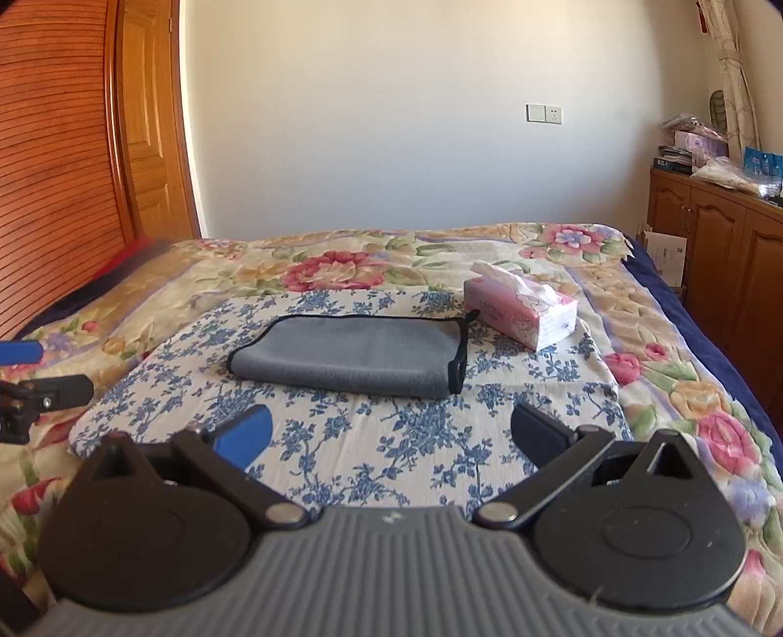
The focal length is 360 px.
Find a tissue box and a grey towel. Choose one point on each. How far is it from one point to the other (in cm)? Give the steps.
Tissue box: at (537, 324), depth ≈ 43.9 cm
Grey towel: at (360, 355), depth ≈ 46.7 cm
Gap across the image ≈ 23.0 cm
Depth gap = 46.7 − 43.9 = 2.8 cm
Distance = √(gap across the image² + depth gap²) = √(23.0² + 2.8²) = 23.2 cm
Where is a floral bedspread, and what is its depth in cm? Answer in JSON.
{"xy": [664, 385], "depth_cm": 39.5}
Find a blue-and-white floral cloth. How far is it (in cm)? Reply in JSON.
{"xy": [352, 450], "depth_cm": 32.9}
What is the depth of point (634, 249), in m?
0.826
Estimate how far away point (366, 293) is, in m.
0.662
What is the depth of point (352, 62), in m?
1.431
